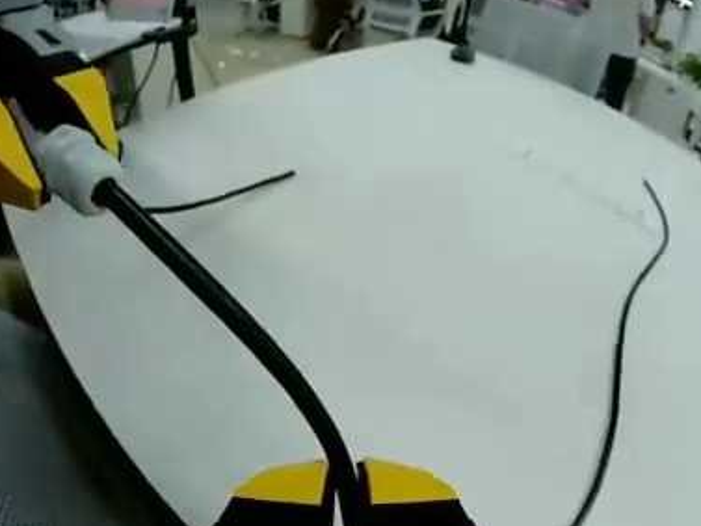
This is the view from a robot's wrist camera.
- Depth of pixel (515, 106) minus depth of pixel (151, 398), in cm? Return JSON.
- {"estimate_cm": 46.1}
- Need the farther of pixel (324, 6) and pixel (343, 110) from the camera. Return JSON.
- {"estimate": "pixel (324, 6)"}
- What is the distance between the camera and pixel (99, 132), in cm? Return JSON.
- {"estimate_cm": 10.7}
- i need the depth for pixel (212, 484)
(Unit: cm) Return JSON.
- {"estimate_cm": 19.8}
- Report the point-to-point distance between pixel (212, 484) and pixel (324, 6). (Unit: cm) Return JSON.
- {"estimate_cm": 389.0}
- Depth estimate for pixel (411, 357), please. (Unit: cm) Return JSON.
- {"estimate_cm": 27.6}
